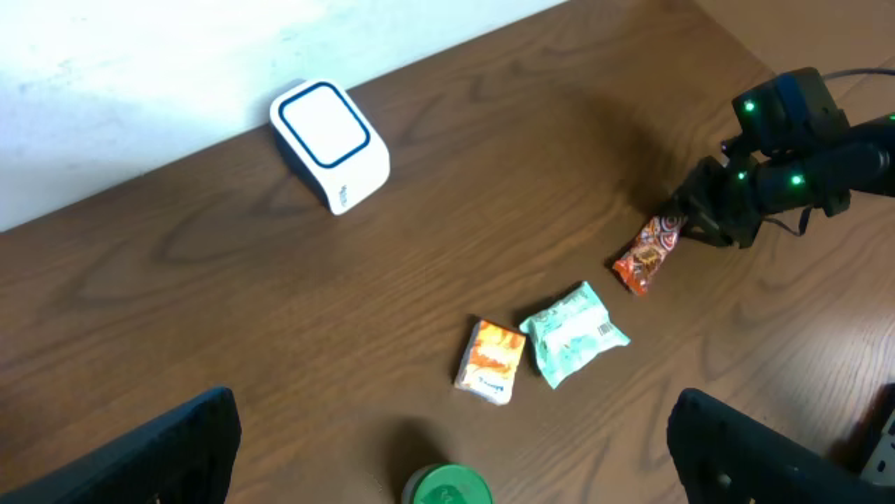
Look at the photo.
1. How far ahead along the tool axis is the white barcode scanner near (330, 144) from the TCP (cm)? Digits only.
41.3
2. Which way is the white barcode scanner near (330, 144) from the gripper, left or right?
left
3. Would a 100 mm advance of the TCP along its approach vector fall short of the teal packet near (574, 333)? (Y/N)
Y
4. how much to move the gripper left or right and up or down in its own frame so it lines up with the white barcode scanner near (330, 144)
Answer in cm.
12.8 to the left, then 3.8 down
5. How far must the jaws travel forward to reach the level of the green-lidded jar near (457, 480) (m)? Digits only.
0.173
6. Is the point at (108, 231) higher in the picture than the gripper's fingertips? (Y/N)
Y
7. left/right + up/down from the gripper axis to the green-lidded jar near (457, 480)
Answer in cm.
0.6 to the right, then 25.0 down
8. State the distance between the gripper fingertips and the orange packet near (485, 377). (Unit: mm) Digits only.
373
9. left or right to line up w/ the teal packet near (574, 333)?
right
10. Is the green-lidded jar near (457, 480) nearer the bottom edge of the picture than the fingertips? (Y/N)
Y
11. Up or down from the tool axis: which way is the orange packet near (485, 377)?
down
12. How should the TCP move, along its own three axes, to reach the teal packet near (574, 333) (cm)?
13.5 to the right, then 22.9 down, then 34.0 forward
